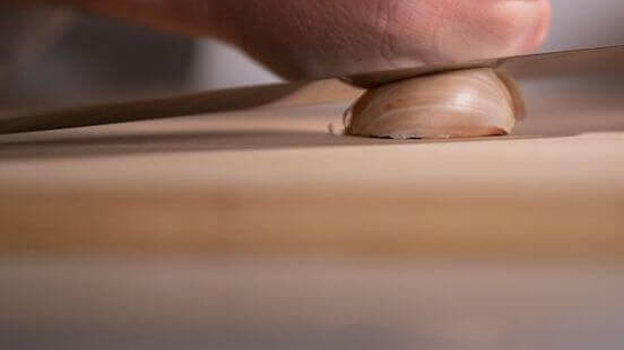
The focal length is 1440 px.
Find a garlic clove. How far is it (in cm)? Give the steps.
Pixel: (439, 106)
Opposite edges: (344, 115), (520, 99)
Size in the image = sqrt((520 - 344)**2 + (115 - 99)**2) = 177 px
True size ~ 3.0 cm
Depth = focal length * true size / size in the image = 1440 * 3.0 / 177 = 24.4 cm
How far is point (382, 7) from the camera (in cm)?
26.7
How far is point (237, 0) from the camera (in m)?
0.286
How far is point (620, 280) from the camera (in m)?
0.196
